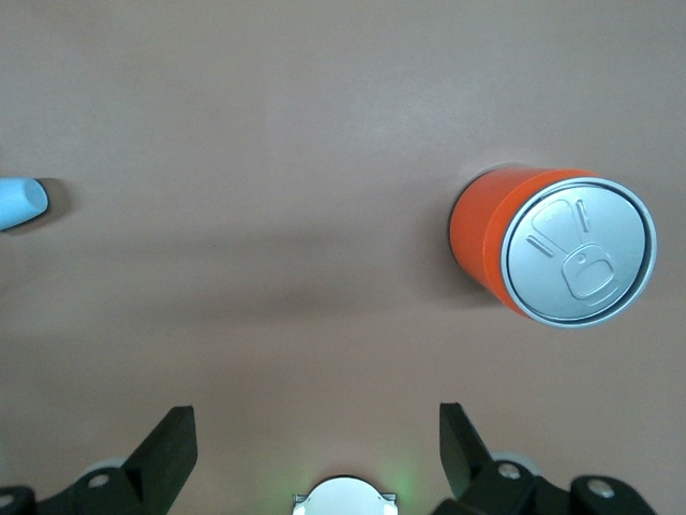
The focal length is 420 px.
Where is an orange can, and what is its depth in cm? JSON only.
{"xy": [558, 240], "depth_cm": 43.0}
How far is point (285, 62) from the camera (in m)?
0.586
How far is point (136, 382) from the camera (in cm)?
70.2
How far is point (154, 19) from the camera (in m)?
0.577
